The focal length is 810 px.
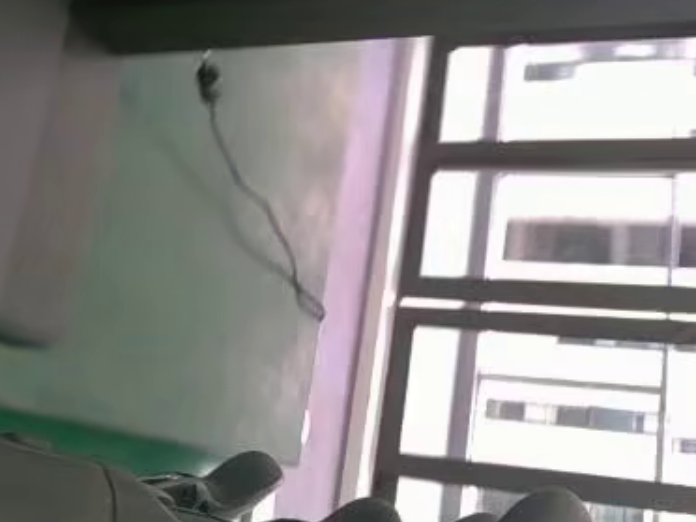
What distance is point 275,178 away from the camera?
23.62 inches

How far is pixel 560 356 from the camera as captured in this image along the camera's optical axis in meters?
2.28

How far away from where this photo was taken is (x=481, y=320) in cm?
239.5

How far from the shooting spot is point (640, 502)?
2.08m

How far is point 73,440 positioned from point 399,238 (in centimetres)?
214.5

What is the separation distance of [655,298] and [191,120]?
196.5cm

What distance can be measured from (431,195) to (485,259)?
28.5 cm

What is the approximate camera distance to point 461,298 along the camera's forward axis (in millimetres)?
2436

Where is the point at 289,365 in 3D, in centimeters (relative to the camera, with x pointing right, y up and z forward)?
(-4.7, -8.4, 64.1)

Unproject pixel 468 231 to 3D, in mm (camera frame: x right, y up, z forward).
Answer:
(373, 90, 2494)

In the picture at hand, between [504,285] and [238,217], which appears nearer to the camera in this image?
[238,217]

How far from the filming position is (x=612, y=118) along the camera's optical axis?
2.40 metres

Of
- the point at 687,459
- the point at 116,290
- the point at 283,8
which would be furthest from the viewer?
the point at 687,459

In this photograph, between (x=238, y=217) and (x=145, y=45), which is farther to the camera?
(x=238, y=217)

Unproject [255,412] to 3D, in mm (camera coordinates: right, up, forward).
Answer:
(-68, -112, 589)

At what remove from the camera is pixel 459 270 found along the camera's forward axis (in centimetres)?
247.0

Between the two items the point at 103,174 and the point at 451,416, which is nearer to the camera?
the point at 103,174

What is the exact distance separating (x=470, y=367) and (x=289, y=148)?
184.8 centimetres

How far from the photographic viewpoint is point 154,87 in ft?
1.48

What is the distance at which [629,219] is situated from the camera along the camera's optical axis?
7.549 feet

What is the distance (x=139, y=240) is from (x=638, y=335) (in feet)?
6.52

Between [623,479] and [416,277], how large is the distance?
2.809ft

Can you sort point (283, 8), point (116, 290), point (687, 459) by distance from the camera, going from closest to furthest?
point (283, 8), point (116, 290), point (687, 459)
